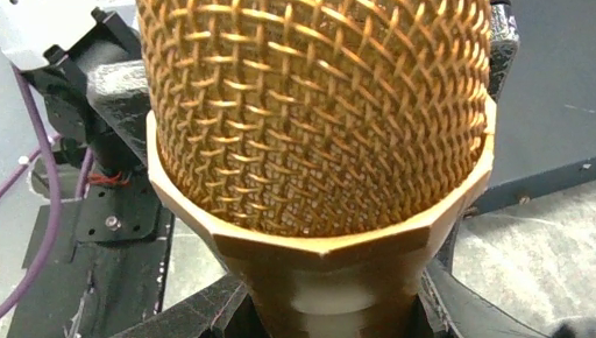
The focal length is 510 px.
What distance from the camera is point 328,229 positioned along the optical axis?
0.229 feet

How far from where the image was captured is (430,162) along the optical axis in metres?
0.069

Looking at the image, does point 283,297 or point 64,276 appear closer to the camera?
point 283,297

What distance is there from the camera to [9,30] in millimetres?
379

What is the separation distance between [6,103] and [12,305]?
27.3cm

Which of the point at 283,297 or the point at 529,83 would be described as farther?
the point at 529,83

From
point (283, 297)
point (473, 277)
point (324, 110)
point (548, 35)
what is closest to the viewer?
point (324, 110)

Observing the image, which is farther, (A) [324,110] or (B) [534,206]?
(B) [534,206]

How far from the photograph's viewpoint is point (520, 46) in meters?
0.489

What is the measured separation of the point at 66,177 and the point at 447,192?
0.500 meters

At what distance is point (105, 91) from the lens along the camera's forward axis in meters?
0.135

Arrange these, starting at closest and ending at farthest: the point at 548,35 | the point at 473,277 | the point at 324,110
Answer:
the point at 324,110 < the point at 473,277 < the point at 548,35

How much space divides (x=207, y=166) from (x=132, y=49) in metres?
0.382

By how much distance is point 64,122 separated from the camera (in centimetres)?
43.3

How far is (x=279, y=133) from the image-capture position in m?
0.064

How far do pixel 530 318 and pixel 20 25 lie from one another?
0.425 meters

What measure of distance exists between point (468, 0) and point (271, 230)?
0.040m

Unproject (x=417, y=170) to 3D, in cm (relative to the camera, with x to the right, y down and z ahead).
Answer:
(1.7, 0.0, 6.8)

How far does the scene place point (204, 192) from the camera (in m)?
0.073

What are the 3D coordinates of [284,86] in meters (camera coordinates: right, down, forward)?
(-0.001, -0.010, 0.061)

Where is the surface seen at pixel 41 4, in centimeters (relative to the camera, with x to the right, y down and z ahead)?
(-17.6, -11.4, 37.9)

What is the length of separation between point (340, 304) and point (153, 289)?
0.384 m

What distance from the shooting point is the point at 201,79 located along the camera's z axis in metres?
0.065
